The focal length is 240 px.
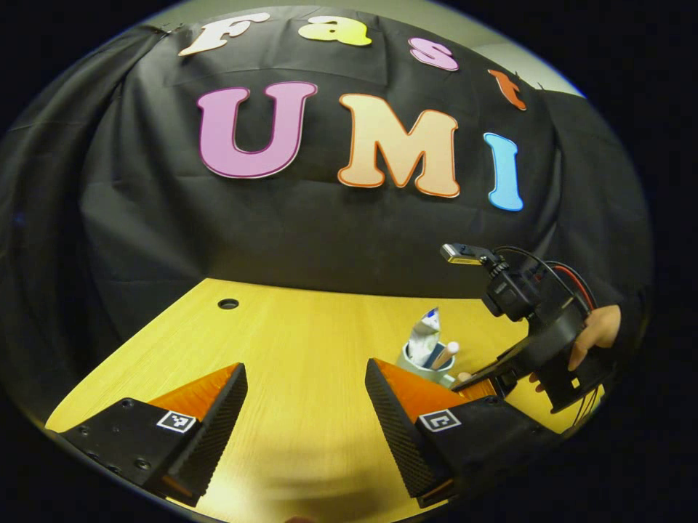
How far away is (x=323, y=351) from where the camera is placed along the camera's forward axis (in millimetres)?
396

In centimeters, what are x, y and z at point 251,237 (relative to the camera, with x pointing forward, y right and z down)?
(56.2, -25.0, -7.4)

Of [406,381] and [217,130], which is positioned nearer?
[406,381]

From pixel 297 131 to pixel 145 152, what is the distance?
0.462 m

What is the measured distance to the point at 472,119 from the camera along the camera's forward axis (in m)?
0.510

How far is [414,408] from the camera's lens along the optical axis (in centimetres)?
8.4

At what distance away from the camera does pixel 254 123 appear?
1.472ft

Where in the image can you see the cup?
[425, 367]

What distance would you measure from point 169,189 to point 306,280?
0.495 m

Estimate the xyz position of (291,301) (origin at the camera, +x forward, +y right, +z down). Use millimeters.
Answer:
(570, -143, 115)

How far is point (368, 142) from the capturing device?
1.633ft

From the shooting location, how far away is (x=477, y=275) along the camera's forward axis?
671 millimetres

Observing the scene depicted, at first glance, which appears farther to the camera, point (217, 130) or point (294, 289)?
point (294, 289)

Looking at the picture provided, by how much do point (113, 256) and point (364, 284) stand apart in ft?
2.718

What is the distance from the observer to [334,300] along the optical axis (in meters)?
0.609

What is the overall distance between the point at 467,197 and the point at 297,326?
59.2 centimetres

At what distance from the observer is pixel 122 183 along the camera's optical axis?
409 millimetres

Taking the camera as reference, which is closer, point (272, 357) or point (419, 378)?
point (419, 378)
